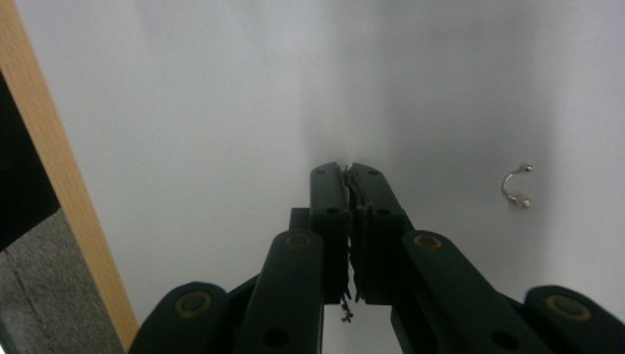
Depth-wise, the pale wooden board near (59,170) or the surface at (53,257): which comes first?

It looks like the pale wooden board near (59,170) is nearer.

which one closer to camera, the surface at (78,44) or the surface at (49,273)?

The surface at (78,44) is nearer the lens.

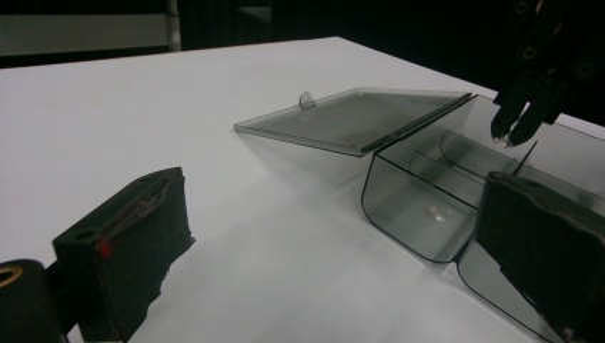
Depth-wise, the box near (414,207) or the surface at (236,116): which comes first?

It looks like the box near (414,207) is nearer.

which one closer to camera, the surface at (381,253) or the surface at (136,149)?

The surface at (381,253) is nearer the lens.

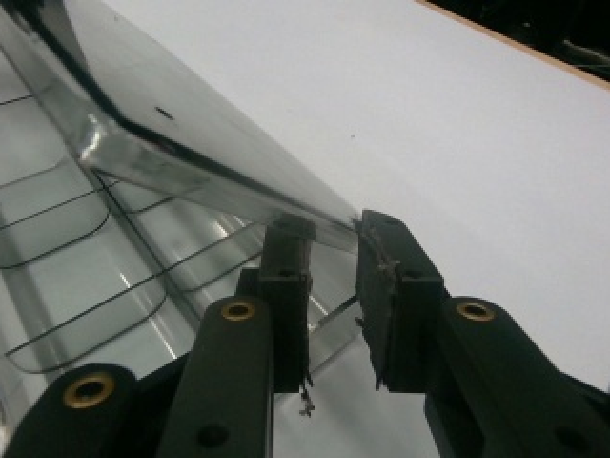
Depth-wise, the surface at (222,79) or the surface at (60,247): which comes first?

It looks like the surface at (60,247) is nearer.

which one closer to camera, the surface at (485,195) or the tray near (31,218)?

The tray near (31,218) is nearer the lens.

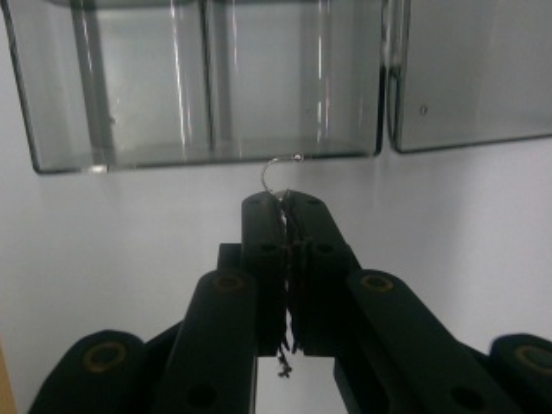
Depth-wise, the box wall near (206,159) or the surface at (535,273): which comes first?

It looks like the box wall near (206,159) is nearer.

